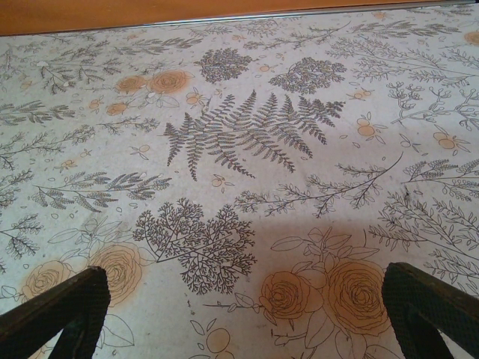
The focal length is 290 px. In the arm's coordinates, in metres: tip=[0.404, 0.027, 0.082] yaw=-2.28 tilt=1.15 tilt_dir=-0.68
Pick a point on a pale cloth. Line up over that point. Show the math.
Pale cloth: at (224, 142)
Where the gripper would land: (256, 329)
Gap right in the picture ≈ -0.020 m
Gap up in the picture ≈ 0.137 m
Picture right, in the arm's axes = (cos(yaw), sin(yaw)) = (cos(-2.28), sin(-2.28)) = (-0.651, -0.759)
Picture up, in the arm's axes = (-sin(yaw), cos(yaw)) = (0.759, -0.651)
Move = gap right * picture right + gap up * picture up = -0.020 * (-0.651, -0.759) + 0.137 * (0.759, -0.651) = (0.117, -0.074) m
New position = tip + move = (0.404, 0.027) + (0.117, -0.074) = (0.521, -0.047) m
Distance to move = sqrt(0.117^2 + (-0.074)^2) = 0.138 m
Lined up already (within 0.02 m)? 0.138 >= 0.02, so no
